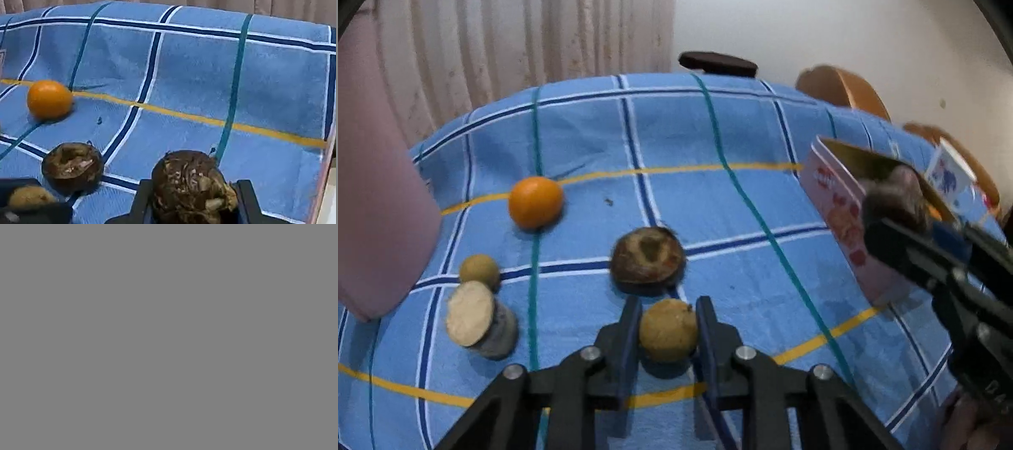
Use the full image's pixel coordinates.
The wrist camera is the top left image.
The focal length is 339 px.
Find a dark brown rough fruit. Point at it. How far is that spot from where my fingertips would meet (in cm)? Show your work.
Where the fingertips would meet: pixel (194, 195), depth ≈ 12.9 cm
Dark brown rough fruit: pixel (194, 211), depth ≈ 10.0 cm
Ahead = object depth - fingertip depth = 10.0 - 12.9 = -2.9 cm
Right of the fingertips ≈ 0.0 cm
Down from the fingertips ≈ -0.3 cm
Straight-line distance = √(ahead² + right² + down²) = √((-2.9)² + 0.0² + (-0.3)²) = 2.9 cm
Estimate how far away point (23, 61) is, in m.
0.353
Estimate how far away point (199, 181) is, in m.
0.105
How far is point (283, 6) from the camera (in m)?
1.531
